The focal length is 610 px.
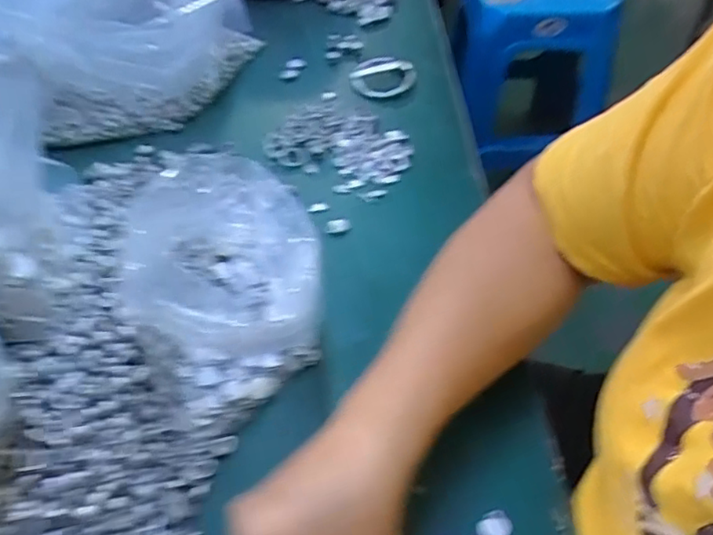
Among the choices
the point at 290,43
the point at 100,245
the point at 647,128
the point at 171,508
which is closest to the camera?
the point at 647,128

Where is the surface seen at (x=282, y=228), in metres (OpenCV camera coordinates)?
(-0.053, -0.028, 0.441)

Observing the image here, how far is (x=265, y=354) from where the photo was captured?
15.67 inches

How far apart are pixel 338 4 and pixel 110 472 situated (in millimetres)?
533

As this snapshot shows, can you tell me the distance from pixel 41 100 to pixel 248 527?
17.95 inches

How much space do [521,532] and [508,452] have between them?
1.77 inches

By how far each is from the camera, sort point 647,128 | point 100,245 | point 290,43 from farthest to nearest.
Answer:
point 290,43, point 100,245, point 647,128

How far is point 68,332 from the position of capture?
1.250ft

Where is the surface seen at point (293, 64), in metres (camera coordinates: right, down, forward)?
(-0.063, -0.204, 0.618)

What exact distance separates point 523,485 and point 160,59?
0.427 metres

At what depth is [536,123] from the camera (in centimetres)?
149.7

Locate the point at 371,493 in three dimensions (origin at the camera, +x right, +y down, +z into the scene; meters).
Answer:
(0.007, 0.105, 0.286)

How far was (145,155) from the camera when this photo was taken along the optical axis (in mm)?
548

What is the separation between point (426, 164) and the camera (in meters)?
0.530

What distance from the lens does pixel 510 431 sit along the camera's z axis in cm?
37.0

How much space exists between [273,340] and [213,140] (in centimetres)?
22.7

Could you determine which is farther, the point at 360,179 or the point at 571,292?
the point at 360,179

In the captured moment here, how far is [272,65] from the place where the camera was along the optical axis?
0.620 m

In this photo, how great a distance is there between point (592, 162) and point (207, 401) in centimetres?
25.9

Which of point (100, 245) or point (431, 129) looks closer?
point (100, 245)

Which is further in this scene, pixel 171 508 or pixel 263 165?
pixel 263 165

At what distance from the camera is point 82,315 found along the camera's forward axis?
390 mm

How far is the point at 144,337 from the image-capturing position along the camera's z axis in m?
0.395
